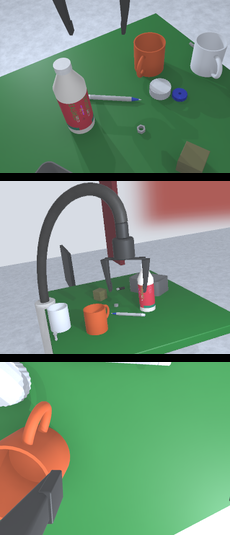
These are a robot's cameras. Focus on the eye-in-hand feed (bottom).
What's the left-right, up-down, front-back correction to get the jaws on the cap at (13, 383)? (in centimeters)
12.3 to the left / 5.6 up / 11.3 forward
Approach-axis distance from fingertips to the mug at (24, 467), please. (in centimeters)
12.9
How far left/right must the TCP travel to sit in line with the mug at (24, 467)? (in centimeters)
13.1 to the left
